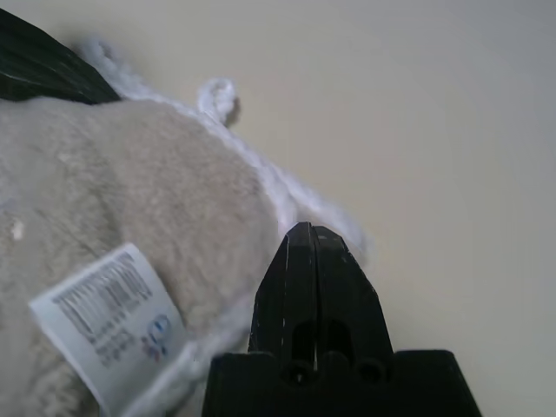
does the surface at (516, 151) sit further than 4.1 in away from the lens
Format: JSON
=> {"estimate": true}
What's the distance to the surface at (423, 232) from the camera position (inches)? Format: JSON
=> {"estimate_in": 6.7}
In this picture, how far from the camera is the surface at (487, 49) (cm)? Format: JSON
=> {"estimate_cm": 31.2}
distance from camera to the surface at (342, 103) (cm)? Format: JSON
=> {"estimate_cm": 22.1}
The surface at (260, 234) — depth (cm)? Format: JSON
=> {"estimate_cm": 12.7}
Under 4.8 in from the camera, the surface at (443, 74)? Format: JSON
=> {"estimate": false}
